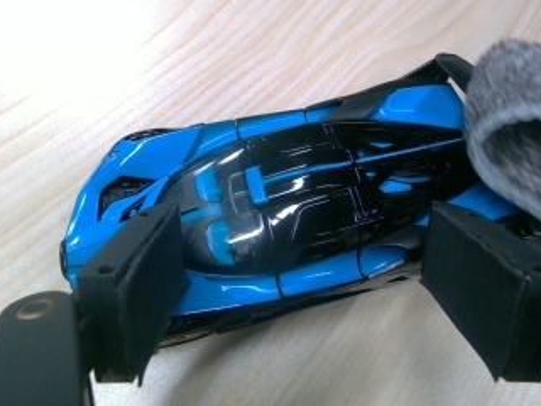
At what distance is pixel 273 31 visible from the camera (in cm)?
18.0

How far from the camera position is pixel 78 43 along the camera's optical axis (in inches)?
6.77

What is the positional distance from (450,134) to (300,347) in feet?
0.279

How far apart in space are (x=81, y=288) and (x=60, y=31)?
0.163 m

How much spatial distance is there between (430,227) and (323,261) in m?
0.031

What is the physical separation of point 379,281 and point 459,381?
0.140 ft

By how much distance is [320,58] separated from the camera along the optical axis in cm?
17.3

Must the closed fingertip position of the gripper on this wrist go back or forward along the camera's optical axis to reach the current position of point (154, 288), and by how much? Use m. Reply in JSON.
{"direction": "back", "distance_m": 0.040}

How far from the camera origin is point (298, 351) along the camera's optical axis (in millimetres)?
119

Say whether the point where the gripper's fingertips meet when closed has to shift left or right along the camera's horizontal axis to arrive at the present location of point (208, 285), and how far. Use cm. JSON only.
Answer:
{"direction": "left", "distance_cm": 2.6}

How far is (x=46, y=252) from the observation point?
12.9 cm

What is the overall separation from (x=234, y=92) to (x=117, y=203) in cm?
7.9

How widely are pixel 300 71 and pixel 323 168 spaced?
0.254 ft

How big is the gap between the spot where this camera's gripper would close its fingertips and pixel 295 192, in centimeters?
1.2

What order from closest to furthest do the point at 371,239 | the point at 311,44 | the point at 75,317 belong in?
the point at 75,317
the point at 371,239
the point at 311,44

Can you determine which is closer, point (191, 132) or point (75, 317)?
point (75, 317)

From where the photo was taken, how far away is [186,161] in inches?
4.68

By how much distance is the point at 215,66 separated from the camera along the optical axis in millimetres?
169

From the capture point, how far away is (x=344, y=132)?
11.6 cm

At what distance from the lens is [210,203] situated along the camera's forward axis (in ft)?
0.362

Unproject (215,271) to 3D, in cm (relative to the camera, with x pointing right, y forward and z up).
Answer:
(-1.5, 10.3, -1.9)

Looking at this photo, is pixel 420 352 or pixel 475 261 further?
pixel 420 352

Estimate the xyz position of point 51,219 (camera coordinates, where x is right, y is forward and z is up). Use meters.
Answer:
(-0.081, 0.134, -0.006)

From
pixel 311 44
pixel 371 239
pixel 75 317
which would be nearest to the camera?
pixel 75 317

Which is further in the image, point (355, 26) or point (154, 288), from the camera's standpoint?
point (355, 26)

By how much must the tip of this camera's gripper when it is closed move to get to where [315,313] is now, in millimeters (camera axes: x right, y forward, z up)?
(6, 10, -30)

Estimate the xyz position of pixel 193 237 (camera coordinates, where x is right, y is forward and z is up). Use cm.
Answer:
(-2.2, 10.6, -1.0)
